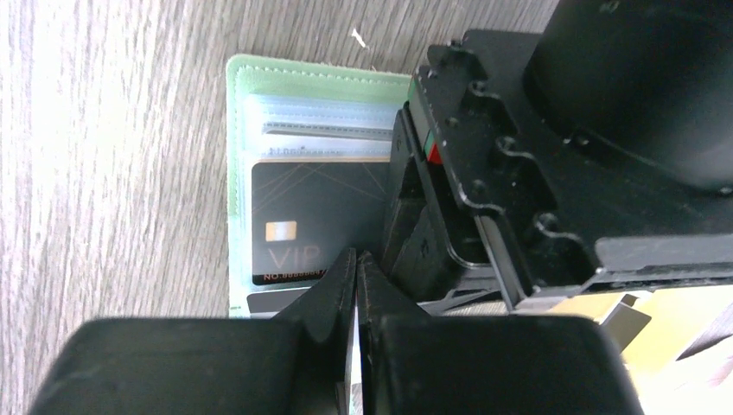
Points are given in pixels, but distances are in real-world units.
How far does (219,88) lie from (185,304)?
0.292 ft

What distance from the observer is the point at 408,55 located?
0.140 metres

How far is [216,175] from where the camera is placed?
136mm

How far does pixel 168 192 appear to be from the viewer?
0.133 m

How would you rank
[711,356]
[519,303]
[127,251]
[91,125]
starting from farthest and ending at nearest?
[711,356], [127,251], [91,125], [519,303]

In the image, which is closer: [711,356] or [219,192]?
[219,192]

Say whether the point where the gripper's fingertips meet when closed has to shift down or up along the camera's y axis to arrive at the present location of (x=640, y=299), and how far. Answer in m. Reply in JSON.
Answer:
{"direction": "down", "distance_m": 0.041}

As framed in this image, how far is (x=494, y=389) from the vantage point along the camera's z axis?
0.030m

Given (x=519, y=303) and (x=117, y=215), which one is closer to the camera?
(x=519, y=303)

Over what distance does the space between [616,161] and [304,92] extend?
0.092 metres

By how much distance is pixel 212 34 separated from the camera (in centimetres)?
11.7

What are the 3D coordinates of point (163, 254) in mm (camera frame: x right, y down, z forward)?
(-76, 16, 142)

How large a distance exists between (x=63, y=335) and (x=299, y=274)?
0.094 m

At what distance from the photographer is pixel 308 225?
0.138 metres

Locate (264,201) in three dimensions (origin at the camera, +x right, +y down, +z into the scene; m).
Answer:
(-0.033, -0.004, 0.128)

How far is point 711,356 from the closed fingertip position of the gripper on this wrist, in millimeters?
398

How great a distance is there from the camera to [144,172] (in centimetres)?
12.8

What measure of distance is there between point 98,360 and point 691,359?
45.6 centimetres

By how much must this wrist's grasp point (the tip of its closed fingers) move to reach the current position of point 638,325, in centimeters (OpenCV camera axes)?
(18.5, 5.7, 9.4)

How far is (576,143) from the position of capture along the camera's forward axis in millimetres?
77

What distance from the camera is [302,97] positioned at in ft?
0.408

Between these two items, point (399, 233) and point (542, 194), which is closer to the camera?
point (542, 194)

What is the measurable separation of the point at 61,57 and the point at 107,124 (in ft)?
0.069

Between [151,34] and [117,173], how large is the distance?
47mm

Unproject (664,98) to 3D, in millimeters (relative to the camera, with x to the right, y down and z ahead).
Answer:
(52, -19, 63)

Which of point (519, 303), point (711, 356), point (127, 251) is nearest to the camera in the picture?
point (519, 303)

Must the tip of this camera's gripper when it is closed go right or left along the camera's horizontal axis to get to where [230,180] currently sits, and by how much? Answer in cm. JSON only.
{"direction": "left", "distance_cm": 4.5}
